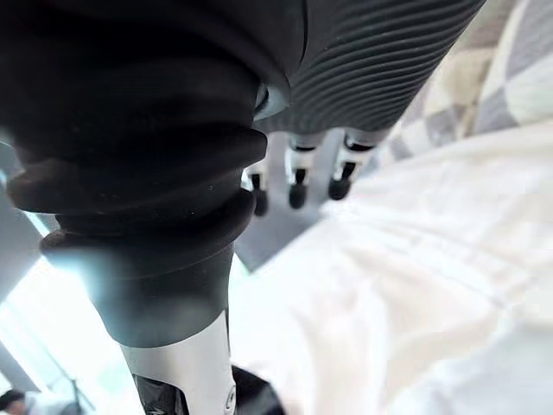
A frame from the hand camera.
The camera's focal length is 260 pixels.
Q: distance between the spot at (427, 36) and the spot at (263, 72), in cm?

Roughly 4.7 cm.

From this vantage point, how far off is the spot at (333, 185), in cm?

Roughly 16.4 cm.

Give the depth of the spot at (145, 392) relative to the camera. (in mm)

Roughly 72 mm.

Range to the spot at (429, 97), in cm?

Roughly 57.5 cm.

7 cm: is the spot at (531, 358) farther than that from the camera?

Yes.

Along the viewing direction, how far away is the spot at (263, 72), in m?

Roughly 0.063 m.

